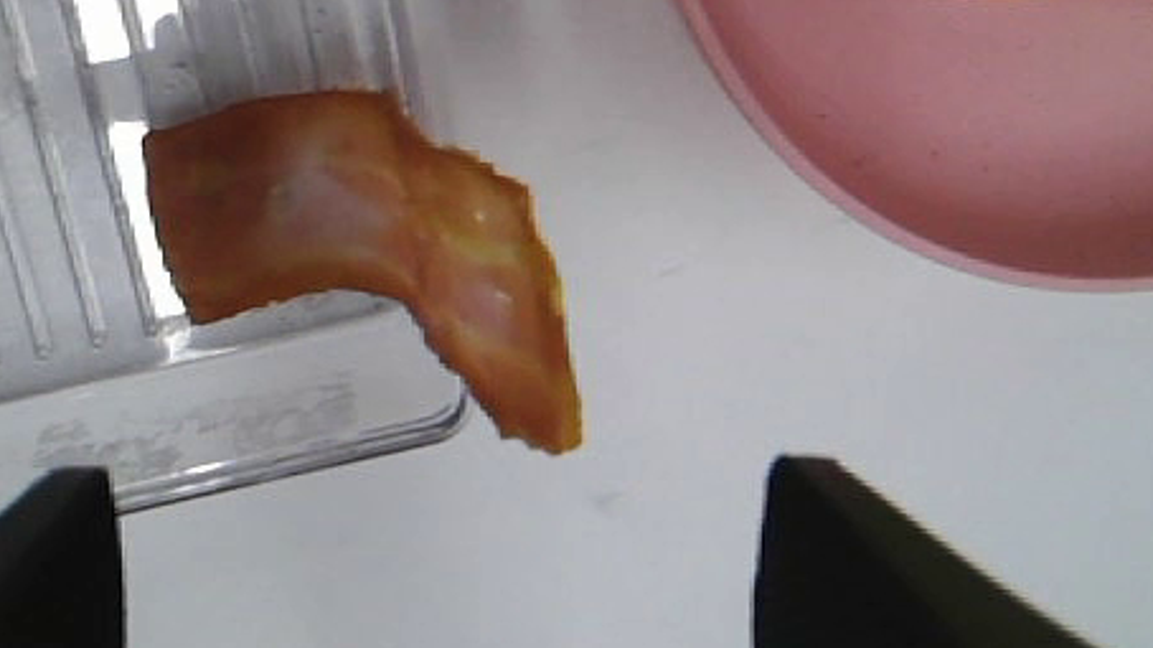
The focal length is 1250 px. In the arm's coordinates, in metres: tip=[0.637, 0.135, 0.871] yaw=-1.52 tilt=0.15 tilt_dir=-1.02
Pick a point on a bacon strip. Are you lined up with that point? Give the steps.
Bacon strip: pixel (366, 240)
Going straight down, the gripper lands at: (336, 190)
Gap right in the picture: about 0.006 m
Gap up in the picture: about -0.009 m
Picture right, in the arm's axes = (cos(yaw), sin(yaw)) = (cos(-1.52), sin(-1.52)) = (0.051, -0.999)
Picture up, in the arm's axes = (-sin(yaw), cos(yaw)) = (0.999, 0.051)
Move = gap right * picture right + gap up * picture up = 0.006 * (0.051, -0.999) + (-0.009) * (0.999, 0.051) = (-0.009, -0.006) m
New position = tip + move = (0.637, 0.135) + (-0.009, -0.006) = (0.628, 0.129) m
Length of the move = sqrt((-0.009)^2 + (-0.006)^2) = 0.011 m
Lined up (within 0.02 m)? 0.011 < 0.02, so yes
